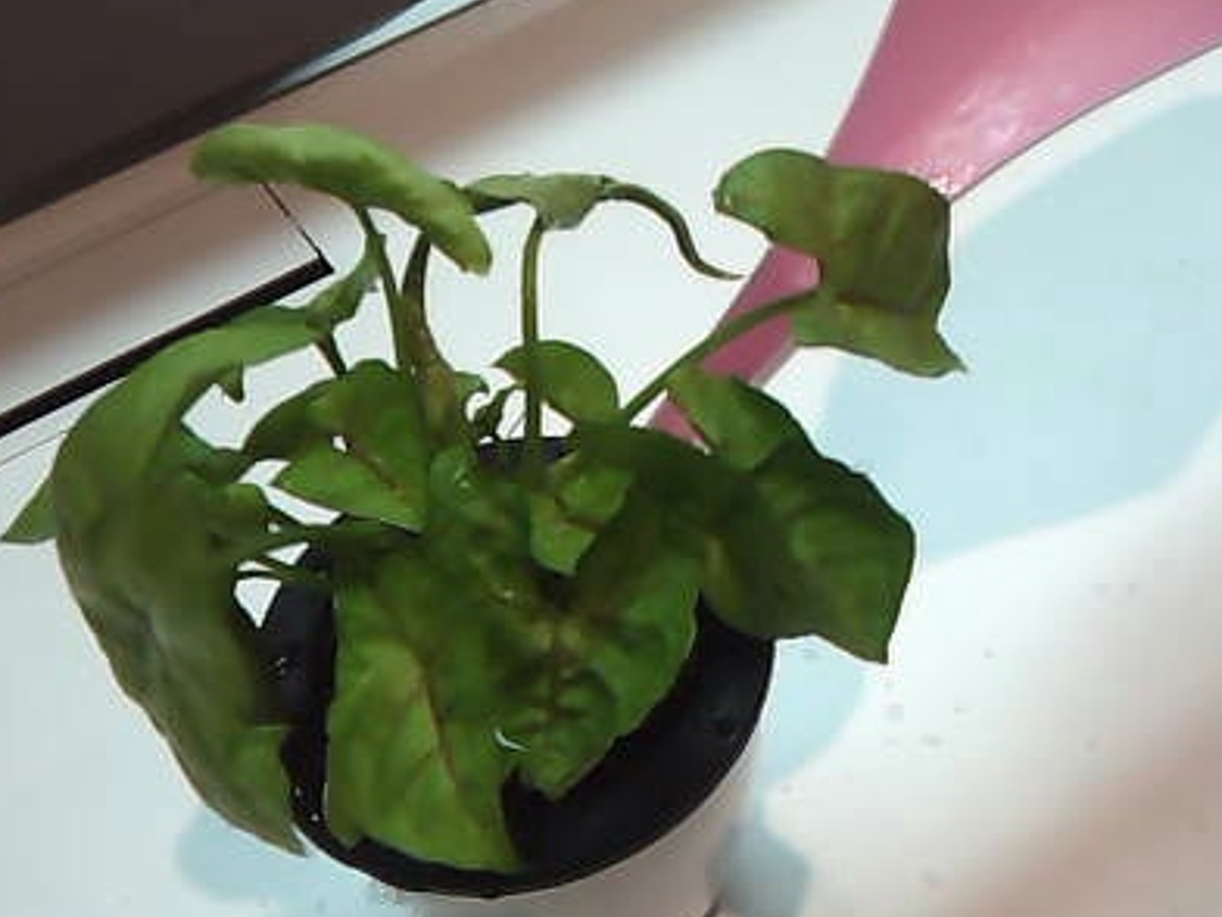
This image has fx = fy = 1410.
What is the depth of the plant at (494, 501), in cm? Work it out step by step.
Real size: about 15.5 cm
Opposite edges: (48, 478), (907, 524)
Size in pixels = sqrt((907 - 48)^2 + (524 - 478)^2) = 860 px
Depth = focal length * real size / size in pixels = 1410 * 15.5 / 860 = 25.4 cm
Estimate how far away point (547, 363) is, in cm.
32.6
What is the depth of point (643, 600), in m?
0.271
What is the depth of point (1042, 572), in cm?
50.4
